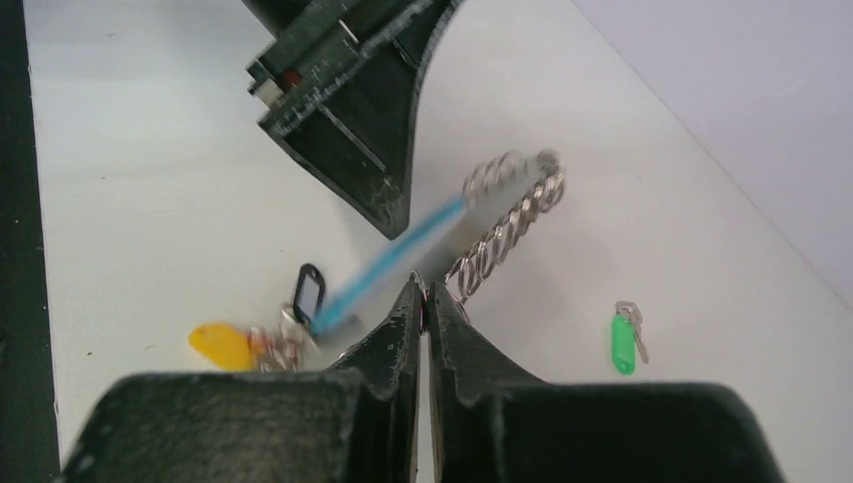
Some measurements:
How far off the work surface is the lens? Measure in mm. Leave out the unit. 255
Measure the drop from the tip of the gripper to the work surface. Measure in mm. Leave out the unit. 130
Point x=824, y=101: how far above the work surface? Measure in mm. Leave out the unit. 123
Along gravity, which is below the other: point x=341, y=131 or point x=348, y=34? point x=341, y=131
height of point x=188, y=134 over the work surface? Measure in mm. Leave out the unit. 0
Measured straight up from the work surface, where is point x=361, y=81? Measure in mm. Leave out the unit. 146
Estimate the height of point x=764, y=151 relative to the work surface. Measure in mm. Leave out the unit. 50
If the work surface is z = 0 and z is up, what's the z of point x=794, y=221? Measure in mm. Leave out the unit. 22
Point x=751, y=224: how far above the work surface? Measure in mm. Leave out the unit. 0
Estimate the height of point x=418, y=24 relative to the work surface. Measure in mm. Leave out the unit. 172
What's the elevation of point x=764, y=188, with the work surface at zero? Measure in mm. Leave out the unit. 23
